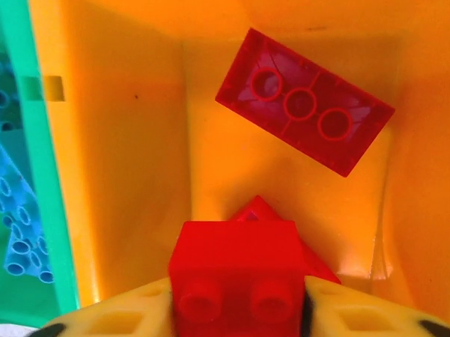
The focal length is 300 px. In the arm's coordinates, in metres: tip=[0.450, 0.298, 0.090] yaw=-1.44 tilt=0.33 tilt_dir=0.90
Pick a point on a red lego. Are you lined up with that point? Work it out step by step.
Red lego: at (235, 255)
Spot straight below the gripper: (240, 291)
Error right in the picture: about 0.003 m
Error up in the picture: about 0.020 m
Picture right, in the arm's axes = (cos(yaw), sin(yaw)) = (cos(-1.44), sin(-1.44)) = (0.130, -0.991)
Picture up, in the arm's axes = (-sin(yaw), cos(yaw)) = (0.991, 0.130)
Move = error right * picture right + error up * picture up = 0.003 * (0.130, -0.991) + 0.020 * (0.991, 0.130) = (0.020, 0.000) m
Goal = tip + move = (0.450, 0.298) + (0.020, 0.000) = (0.470, 0.298) m
Length of the move = sqrt(0.020^2 + 0.000^2) = 0.02000 m
Lined up (within 0.02 m)? 0.02000 >= 0.02, so no
